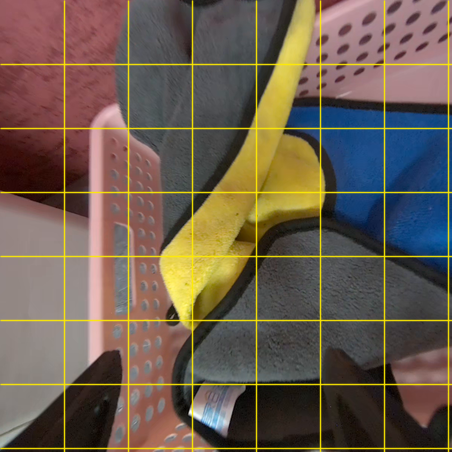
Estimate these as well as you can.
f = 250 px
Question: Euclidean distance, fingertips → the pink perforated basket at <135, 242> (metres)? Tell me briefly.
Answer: The pink perforated basket at <135, 242> sits 0.162 meters from the gripper's fingertips.

